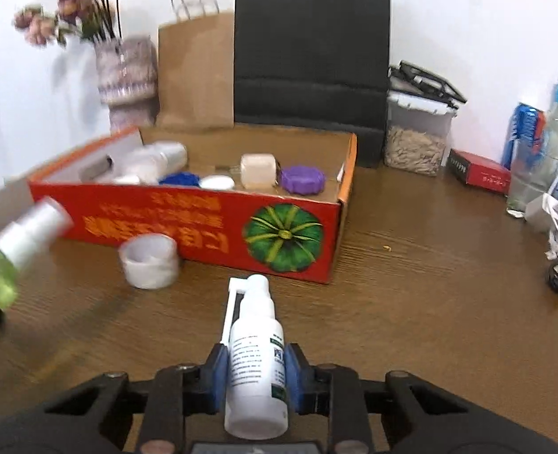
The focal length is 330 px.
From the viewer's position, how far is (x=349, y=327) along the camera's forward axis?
0.22 metres

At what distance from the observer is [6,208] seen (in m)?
0.40

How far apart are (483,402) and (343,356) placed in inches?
3.97

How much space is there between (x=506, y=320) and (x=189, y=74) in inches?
25.19

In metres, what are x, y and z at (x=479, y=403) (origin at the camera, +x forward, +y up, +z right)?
(0.157, -0.104, 0.129)

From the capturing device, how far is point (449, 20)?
17.57 inches

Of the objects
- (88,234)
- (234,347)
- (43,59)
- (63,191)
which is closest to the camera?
(234,347)

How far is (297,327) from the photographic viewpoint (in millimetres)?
216

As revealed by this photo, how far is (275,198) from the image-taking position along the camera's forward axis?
0.23 metres

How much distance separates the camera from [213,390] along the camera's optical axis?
0.281 feet

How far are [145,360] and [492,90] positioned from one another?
25.84 inches

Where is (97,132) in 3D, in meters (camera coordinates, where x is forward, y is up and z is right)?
(0.811, 0.284, -0.504)

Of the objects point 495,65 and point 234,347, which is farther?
point 495,65

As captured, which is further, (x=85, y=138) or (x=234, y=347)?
(x=85, y=138)

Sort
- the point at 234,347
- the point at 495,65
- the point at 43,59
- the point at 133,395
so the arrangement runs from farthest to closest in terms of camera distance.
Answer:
1. the point at 43,59
2. the point at 495,65
3. the point at 234,347
4. the point at 133,395

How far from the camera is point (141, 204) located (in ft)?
0.84

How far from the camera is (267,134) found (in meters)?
0.44

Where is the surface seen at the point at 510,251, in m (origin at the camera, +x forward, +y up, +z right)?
(0.315, -0.018, 0.269)

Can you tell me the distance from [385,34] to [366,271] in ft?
1.20

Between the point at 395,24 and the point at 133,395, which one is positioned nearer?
the point at 133,395

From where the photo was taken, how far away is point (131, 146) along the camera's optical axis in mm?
459

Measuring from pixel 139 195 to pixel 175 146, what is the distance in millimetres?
225

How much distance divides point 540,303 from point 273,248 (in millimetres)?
262
